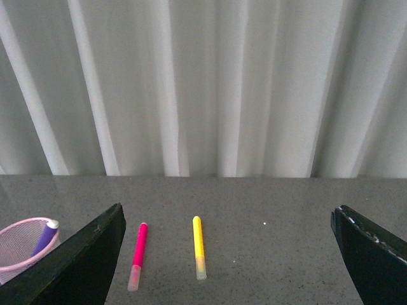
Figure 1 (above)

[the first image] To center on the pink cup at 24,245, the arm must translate left.
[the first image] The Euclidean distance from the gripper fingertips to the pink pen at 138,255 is 37.7 centimeters.
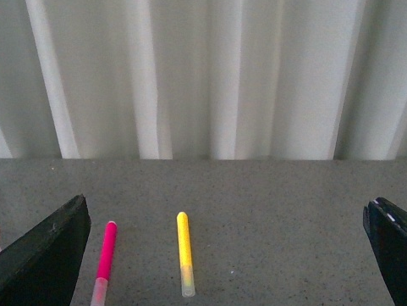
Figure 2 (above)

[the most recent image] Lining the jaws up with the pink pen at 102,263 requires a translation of 12.5 centimeters left and 29.0 centimeters down.
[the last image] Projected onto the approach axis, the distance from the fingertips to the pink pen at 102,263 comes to 21.0 centimeters.
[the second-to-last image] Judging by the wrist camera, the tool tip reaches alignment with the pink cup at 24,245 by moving down.
